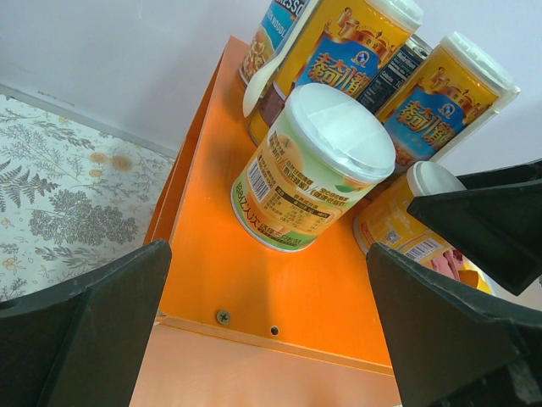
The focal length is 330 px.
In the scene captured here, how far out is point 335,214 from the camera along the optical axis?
0.663 ft

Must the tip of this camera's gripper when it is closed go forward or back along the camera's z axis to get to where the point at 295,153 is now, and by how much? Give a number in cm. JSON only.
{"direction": "forward", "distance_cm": 2.9}

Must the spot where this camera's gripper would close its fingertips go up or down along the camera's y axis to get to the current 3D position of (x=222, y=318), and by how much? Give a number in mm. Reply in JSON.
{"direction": "down", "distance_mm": 40}

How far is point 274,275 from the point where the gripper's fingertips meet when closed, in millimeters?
67

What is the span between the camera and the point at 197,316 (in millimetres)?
170

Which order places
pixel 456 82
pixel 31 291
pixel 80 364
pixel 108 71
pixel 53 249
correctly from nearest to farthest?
pixel 80 364 → pixel 456 82 → pixel 31 291 → pixel 53 249 → pixel 108 71

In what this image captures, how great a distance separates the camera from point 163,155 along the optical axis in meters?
0.70

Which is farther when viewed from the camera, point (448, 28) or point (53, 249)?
point (448, 28)

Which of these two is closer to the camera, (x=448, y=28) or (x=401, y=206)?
(x=401, y=206)

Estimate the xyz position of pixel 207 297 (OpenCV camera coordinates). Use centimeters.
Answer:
(-3.6, 4.8, 17.9)

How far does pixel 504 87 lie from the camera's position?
234 mm

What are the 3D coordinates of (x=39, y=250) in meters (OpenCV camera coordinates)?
(-0.338, 0.061, 0.470)

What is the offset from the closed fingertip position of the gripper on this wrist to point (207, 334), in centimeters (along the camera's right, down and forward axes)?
(-3.2, 5.0, 2.9)

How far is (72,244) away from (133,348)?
18.21 inches

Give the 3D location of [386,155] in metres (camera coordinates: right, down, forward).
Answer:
(0.067, -0.031, 0.194)

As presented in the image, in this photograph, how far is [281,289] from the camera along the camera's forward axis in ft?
0.68

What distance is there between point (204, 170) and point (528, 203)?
199 millimetres

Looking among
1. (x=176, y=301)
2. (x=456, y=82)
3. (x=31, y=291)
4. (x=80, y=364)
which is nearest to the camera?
(x=80, y=364)

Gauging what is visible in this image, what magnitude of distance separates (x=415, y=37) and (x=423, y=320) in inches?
14.29

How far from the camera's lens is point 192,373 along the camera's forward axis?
0.23 metres

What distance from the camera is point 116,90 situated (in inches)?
24.47

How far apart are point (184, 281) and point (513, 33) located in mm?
683

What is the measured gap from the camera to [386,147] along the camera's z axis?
199 mm

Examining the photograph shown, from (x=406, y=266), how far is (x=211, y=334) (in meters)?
0.12

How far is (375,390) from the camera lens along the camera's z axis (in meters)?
0.25

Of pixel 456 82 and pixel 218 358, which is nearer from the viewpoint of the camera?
pixel 218 358

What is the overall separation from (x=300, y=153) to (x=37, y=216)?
1.626 feet
